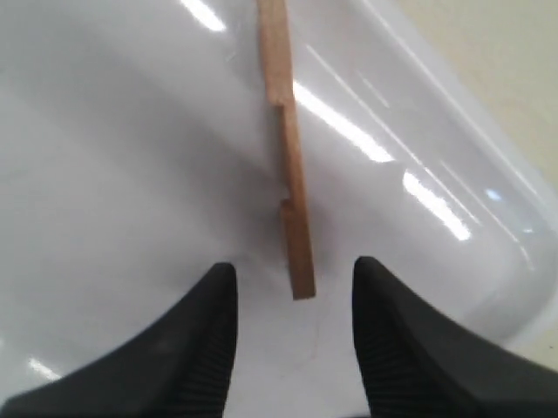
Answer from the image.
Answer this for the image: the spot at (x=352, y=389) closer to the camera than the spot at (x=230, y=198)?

no

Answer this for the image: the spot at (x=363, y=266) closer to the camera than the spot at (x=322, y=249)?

yes

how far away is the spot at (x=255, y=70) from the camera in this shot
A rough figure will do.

Its depth is about 5 in.

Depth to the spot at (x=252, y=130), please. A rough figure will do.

I'd say 5 in.

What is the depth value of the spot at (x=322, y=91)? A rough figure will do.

The spot at (x=322, y=91) sits about 5 in away.

